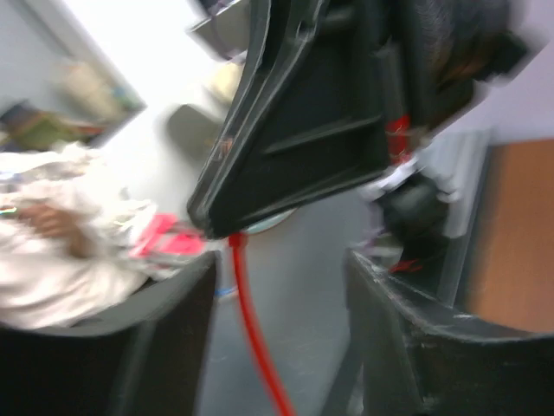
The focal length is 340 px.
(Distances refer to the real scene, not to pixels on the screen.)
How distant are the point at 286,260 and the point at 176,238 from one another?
0.37 metres

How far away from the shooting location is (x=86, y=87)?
4.101ft

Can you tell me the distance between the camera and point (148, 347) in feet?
0.23

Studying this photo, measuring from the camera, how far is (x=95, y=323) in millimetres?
68

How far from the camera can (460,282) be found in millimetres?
448

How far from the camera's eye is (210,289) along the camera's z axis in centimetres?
12.5

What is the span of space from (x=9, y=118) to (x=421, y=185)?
125.7cm

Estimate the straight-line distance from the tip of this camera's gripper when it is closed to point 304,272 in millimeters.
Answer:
468

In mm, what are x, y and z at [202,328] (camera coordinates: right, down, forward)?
(-27, 38, 113)

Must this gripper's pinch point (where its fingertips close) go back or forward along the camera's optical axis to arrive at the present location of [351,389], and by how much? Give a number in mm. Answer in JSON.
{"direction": "forward", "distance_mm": 272}

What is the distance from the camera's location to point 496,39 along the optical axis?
0.17 meters

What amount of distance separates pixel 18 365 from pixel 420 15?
0.491 ft

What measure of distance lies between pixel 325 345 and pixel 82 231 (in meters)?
0.65

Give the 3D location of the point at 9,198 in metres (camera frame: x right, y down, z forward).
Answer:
(-0.582, -0.032, 0.712)

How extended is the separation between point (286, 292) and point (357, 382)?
207mm

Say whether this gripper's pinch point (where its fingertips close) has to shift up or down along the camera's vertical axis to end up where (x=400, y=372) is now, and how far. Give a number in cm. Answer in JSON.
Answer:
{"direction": "down", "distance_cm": 1.7}

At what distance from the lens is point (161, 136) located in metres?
1.37

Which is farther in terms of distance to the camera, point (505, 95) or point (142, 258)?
point (142, 258)

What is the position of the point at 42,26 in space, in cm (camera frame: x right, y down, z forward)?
(-85.4, -66.1, 119.3)

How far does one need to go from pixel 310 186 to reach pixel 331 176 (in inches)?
0.40

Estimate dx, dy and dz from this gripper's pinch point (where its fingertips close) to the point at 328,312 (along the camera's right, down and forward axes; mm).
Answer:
(70, 134, 371)

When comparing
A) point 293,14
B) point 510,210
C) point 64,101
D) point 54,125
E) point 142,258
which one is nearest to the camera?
point 293,14

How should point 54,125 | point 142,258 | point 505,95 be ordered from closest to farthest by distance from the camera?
point 505,95 → point 142,258 → point 54,125

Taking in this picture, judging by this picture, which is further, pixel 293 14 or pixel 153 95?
pixel 153 95

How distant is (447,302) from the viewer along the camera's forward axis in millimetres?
436

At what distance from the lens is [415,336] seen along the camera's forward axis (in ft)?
0.22

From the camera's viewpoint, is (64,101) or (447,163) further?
(64,101)
